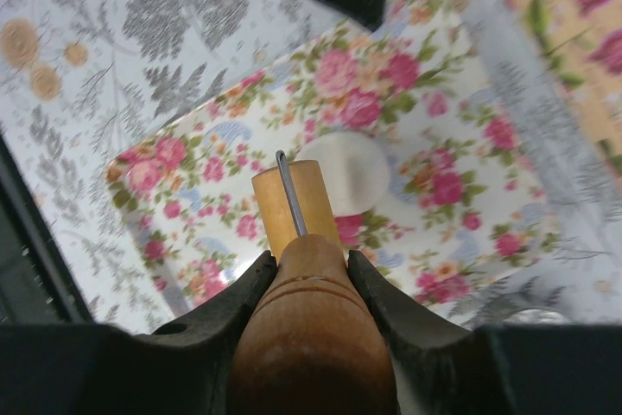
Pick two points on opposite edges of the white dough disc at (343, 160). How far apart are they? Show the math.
Physical size ≈ 6.4 cm
Edges: (326, 135), (373, 205)
Apparent size = √((373 - 326)² + (205 - 135)²) = 84 px
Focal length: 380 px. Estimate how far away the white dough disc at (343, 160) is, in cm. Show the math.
Depth = focal length × physical size / apparent size = 380 × 6.4 / 84 = 29.0 cm
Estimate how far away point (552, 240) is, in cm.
27.2
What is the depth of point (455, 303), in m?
0.29
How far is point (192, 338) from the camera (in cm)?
6.3
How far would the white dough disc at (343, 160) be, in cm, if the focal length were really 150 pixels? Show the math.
Depth = focal length × physical size / apparent size = 150 × 6.4 / 84 = 11.4 cm
